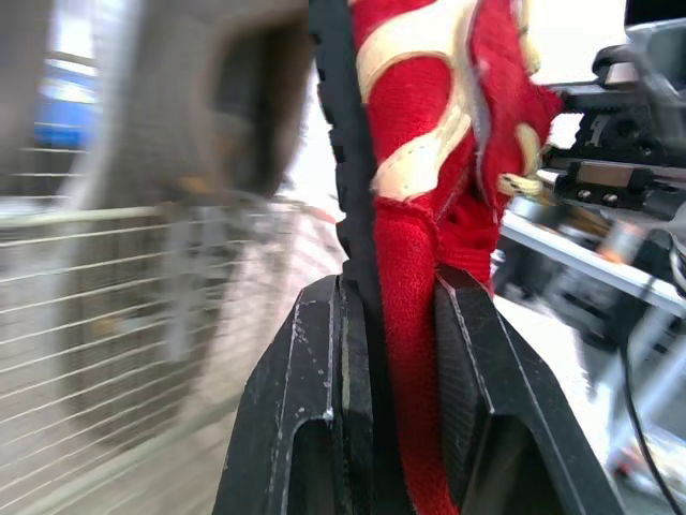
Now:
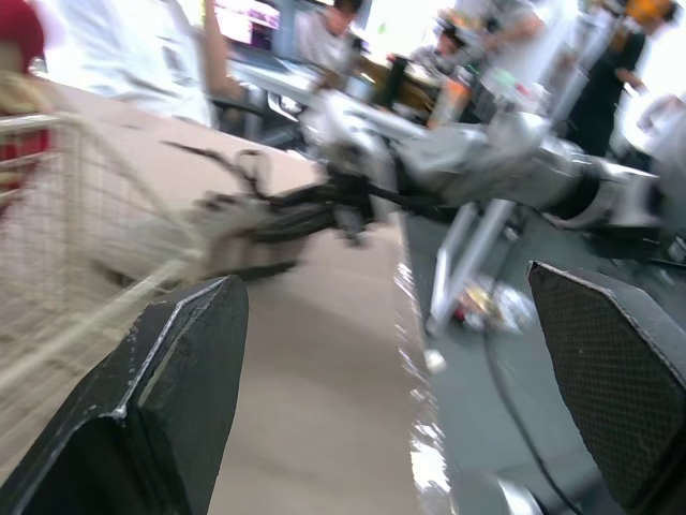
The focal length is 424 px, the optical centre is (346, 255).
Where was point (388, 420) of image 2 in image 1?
out of view
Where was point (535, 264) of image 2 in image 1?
on the gripper
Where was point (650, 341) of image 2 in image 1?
on the gripper
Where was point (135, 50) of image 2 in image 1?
hidden
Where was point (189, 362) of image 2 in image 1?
on the gripper
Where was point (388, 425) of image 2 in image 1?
out of view
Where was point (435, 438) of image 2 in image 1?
out of view
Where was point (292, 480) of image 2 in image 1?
out of view
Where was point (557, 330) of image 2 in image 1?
on the gripper
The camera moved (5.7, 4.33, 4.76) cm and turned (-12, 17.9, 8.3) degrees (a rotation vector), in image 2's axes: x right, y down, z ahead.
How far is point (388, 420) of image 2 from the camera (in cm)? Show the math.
Match in image 1: out of view, so can't triangulate
Estimated depth ≈ 28.9 cm
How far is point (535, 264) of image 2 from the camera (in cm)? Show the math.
Match in image 1: it moves with the camera, so can't triangulate
Estimated depth ≈ 10.0 cm
